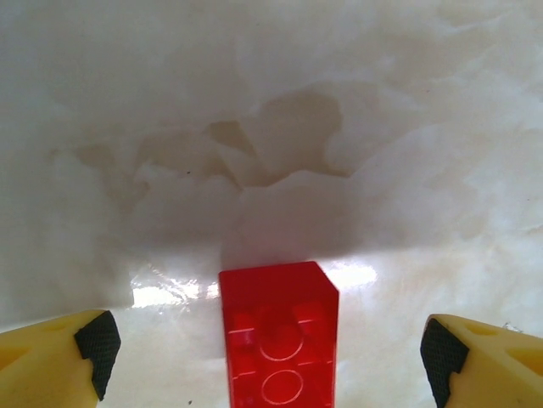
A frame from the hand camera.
range the surface at (131, 137) to the surface at (192, 27):
3.3 cm
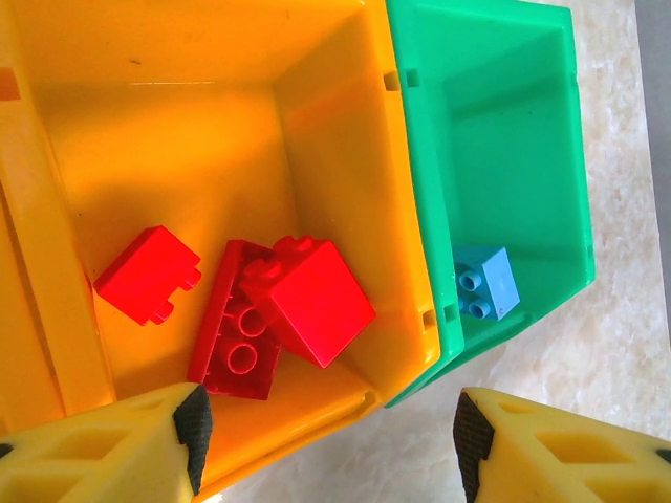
range the surface at (283, 42) to the surface at (468, 186):
15.9 cm
